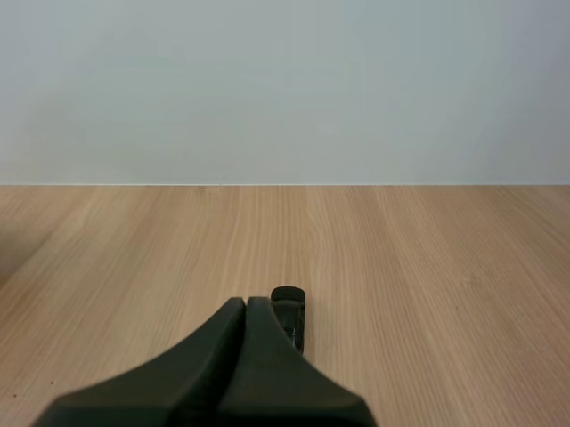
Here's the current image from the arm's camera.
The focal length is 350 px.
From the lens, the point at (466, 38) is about three hundred thirty-six millimetres away.
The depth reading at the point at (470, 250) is three hundred thirty-four millimetres.
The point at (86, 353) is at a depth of two hundred forty-five millimetres.
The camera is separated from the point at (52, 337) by two hundred fifty-five millimetres.
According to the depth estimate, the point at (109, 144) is four hundred six millimetres from the camera.
